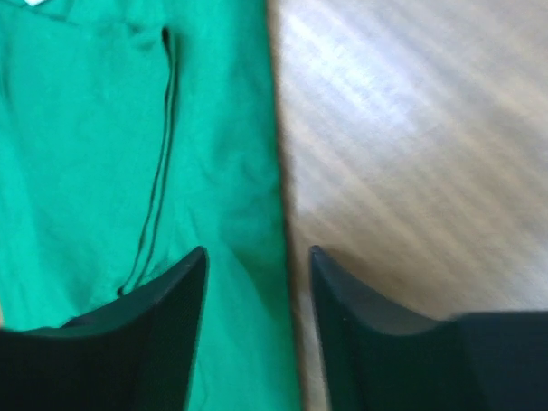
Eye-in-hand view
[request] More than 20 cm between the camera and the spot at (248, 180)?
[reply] no
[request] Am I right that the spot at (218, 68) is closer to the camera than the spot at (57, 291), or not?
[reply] yes
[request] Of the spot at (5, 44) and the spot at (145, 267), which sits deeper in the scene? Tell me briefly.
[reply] The spot at (5, 44), I'd say.
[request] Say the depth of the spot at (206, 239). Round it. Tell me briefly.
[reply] Approximately 17 cm.
